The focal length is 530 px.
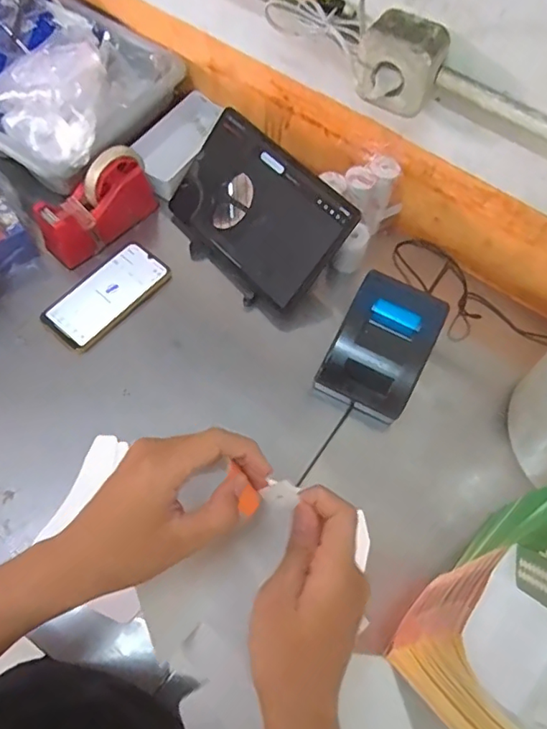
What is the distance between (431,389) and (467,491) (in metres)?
0.156

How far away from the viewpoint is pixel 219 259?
74.3 centimetres

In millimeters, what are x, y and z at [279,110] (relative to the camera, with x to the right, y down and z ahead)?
(9, -356, 745)

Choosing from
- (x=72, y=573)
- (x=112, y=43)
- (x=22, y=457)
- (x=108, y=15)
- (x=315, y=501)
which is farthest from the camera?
(x=108, y=15)

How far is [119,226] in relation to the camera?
29.98 inches

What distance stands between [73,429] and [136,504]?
355 millimetres

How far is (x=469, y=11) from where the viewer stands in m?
0.524

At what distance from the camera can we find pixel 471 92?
21.92 inches

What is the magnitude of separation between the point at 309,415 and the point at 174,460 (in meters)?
0.338

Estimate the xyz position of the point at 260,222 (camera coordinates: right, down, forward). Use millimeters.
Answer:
(-16, -185, 696)

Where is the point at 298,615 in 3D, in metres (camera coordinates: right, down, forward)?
(0.016, 0.154, 0.326)

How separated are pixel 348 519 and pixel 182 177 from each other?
59.0 cm

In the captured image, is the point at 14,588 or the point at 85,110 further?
the point at 85,110

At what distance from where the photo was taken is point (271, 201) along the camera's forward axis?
2.254ft

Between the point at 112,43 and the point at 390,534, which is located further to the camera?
the point at 390,534

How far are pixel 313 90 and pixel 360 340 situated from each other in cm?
35.0

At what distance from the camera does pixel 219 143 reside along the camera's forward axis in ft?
2.427

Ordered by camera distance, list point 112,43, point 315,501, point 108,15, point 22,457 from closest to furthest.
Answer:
point 315,501
point 22,457
point 112,43
point 108,15

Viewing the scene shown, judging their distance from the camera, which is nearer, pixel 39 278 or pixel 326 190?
pixel 326 190

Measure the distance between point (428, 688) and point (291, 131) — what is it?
0.701m

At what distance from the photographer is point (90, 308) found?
2.322ft

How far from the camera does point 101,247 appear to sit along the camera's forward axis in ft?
2.481

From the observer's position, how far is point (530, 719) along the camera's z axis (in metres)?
0.435
